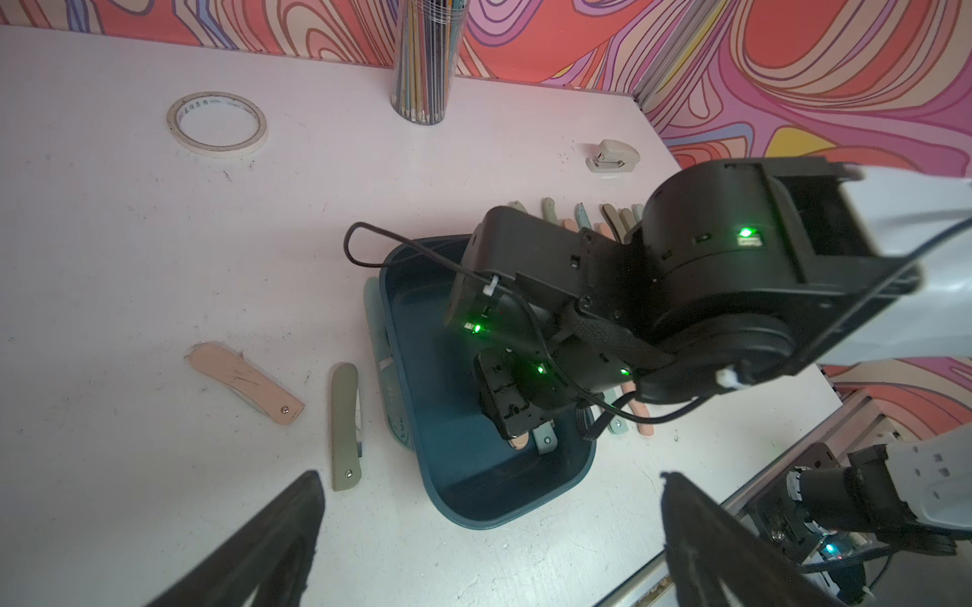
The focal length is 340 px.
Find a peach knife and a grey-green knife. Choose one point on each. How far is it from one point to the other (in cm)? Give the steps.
Peach knife: at (244, 380), depth ≈ 28.4 cm
Grey-green knife: at (345, 426), depth ≈ 29.5 cm
Difference in the image plane ≈ 9.0 cm
Depth difference = 29.5 − 28.4 = 1.1 cm
Total distance = √(difference in the image plane² + depth difference²) = √(9.0² + 1.1²) = 9.1 cm
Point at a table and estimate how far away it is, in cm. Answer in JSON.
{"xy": [132, 264], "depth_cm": 30.0}
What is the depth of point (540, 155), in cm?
56.8
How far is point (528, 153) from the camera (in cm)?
56.0
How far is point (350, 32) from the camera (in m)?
0.505
